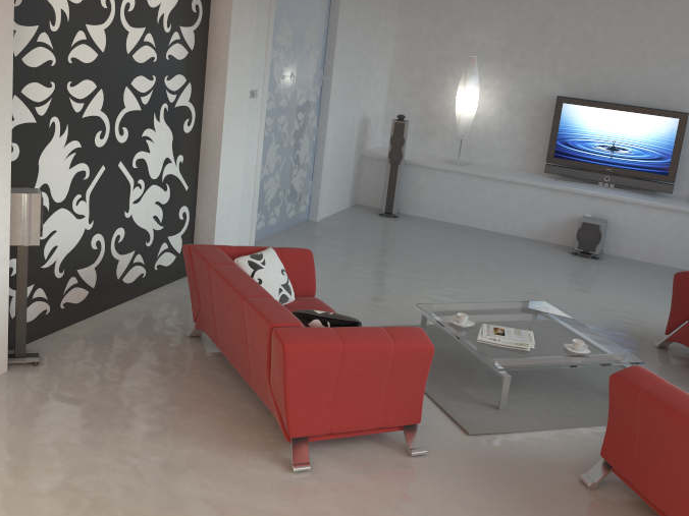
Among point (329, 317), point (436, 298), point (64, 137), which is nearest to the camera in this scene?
point (329, 317)

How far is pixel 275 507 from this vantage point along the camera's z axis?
4.41 m

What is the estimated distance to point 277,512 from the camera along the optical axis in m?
4.37

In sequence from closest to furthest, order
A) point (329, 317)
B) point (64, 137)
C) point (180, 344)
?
point (329, 317) → point (64, 137) → point (180, 344)

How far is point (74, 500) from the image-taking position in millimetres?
4245

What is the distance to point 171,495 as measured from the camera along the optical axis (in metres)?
4.39

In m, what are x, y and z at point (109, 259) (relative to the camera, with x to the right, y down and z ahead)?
(-1.72, 0.01, 6.53)

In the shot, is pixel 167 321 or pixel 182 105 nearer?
pixel 167 321

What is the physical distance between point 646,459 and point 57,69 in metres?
4.08

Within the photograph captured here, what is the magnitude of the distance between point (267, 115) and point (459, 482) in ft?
15.3

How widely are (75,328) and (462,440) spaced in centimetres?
277

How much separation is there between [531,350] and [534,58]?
5293 mm

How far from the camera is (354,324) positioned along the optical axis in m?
4.97

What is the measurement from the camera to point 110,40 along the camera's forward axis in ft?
19.7

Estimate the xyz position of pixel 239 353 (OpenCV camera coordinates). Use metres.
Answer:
(-0.63, 0.57, 5.35)

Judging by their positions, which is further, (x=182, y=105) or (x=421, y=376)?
(x=182, y=105)

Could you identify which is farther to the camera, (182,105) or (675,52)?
(675,52)

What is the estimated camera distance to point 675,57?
32.2ft

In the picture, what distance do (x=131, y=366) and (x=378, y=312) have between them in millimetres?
2259

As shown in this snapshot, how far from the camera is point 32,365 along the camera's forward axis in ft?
18.3

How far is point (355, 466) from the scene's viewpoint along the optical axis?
16.0 ft

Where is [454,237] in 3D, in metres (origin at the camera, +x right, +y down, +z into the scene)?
(1.18, -0.22, 9.90)

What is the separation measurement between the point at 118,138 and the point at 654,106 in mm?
6234
